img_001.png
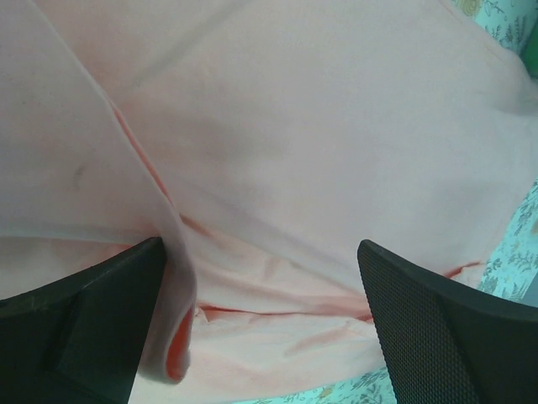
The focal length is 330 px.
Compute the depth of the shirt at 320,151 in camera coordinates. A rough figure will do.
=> 21 centimeters.
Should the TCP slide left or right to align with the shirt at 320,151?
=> Right.
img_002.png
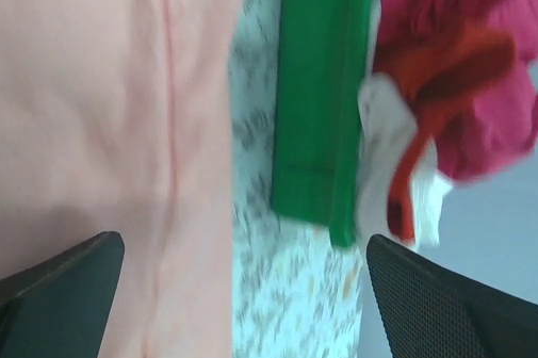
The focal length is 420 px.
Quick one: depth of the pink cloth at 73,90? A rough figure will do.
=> 15 centimeters.
